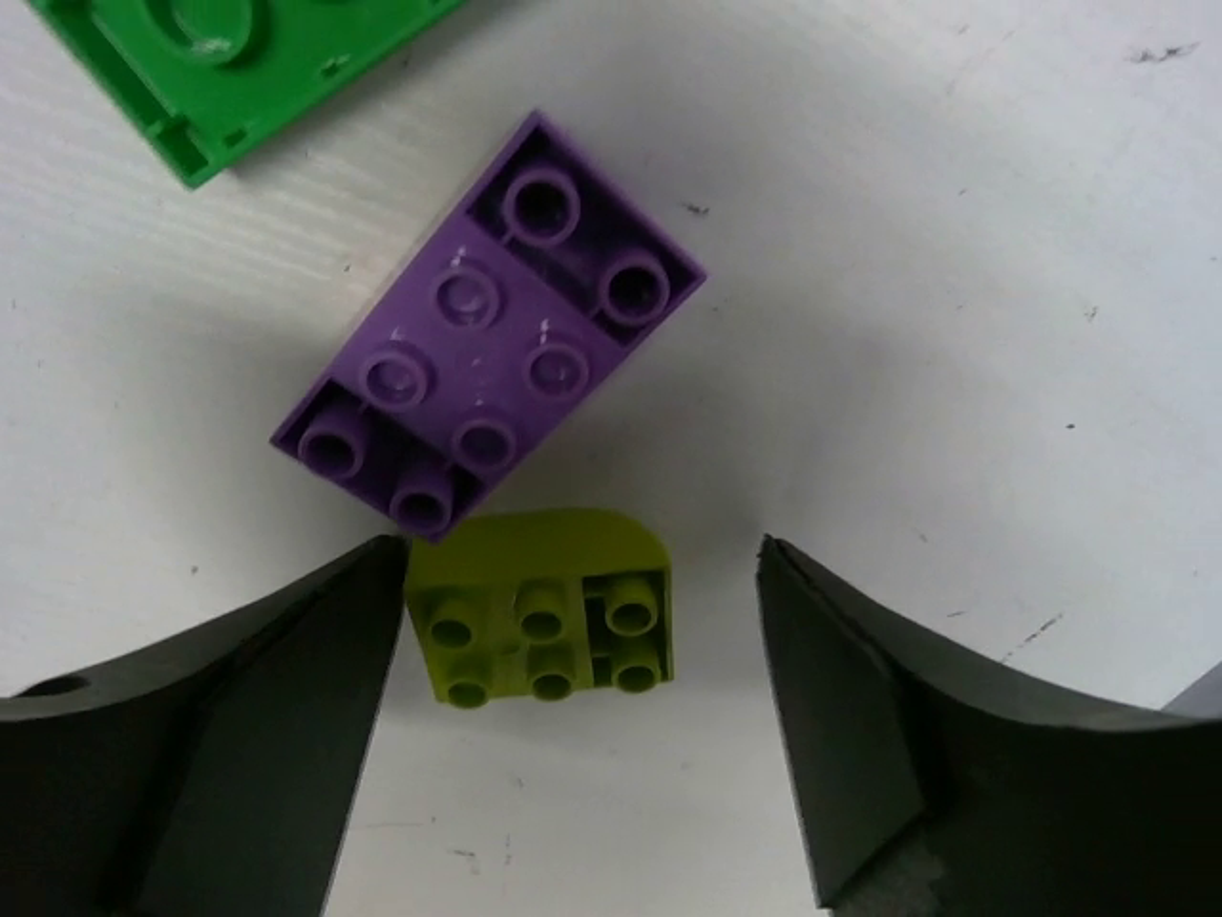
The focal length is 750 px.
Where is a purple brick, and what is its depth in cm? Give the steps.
Location: (493, 373)
Edge pixels: (399, 273), (567, 411)
Apparent span = √((567 - 399)² + (411 - 273)²) = 217 px
Real span ≈ 3.0 cm
Depth = focal length · real span / apparent span = 750 · 3.0 / 217 = 10.4 cm
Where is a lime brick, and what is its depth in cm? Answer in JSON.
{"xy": [545, 631], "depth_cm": 13.4}
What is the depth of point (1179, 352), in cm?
13.5
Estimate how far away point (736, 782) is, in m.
0.202
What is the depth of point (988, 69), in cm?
10.7
